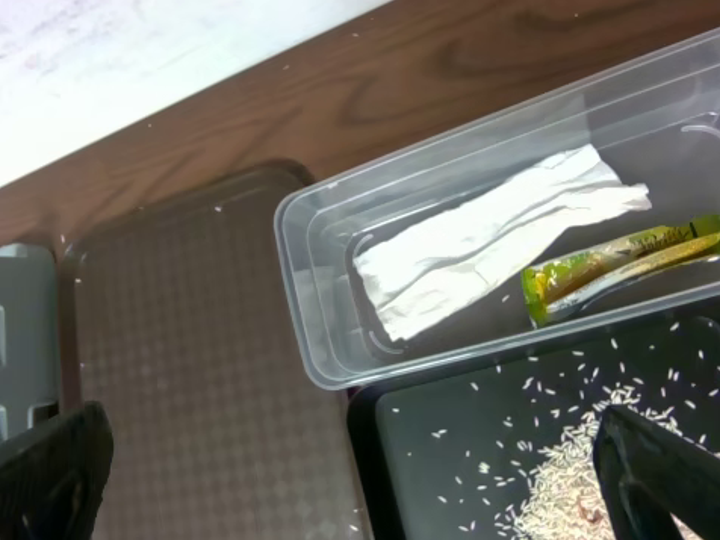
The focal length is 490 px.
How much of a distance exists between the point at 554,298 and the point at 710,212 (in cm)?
11.7

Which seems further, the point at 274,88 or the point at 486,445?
the point at 274,88

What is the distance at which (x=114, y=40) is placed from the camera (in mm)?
411

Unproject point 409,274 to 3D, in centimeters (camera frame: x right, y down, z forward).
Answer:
(3.8, 0.4, 38.3)

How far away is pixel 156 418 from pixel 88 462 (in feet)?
1.33

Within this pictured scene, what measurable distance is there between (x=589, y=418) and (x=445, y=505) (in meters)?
0.12

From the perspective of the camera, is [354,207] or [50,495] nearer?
[50,495]

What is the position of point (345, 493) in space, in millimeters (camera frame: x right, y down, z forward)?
(-12, 176, 387)

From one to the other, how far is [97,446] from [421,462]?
0.32 m

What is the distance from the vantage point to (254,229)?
0.45m

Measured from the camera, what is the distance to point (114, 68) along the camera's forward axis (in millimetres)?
443

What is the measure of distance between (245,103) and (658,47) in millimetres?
353

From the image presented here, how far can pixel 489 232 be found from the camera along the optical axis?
1.216 feet

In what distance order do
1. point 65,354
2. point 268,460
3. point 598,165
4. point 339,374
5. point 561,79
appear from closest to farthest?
point 339,374, point 598,165, point 561,79, point 268,460, point 65,354

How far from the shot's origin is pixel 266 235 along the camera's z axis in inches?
17.54

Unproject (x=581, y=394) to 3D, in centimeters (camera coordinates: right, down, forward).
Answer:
(15.4, 8.7, 34.6)

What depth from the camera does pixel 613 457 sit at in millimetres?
90

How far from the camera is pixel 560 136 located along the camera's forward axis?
348mm

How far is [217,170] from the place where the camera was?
47.7 centimetres

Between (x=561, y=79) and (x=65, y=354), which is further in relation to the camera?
(x=65, y=354)

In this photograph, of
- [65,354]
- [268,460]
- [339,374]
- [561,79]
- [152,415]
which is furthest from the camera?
[65,354]

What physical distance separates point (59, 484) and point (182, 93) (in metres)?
0.49

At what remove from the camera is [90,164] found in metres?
0.53
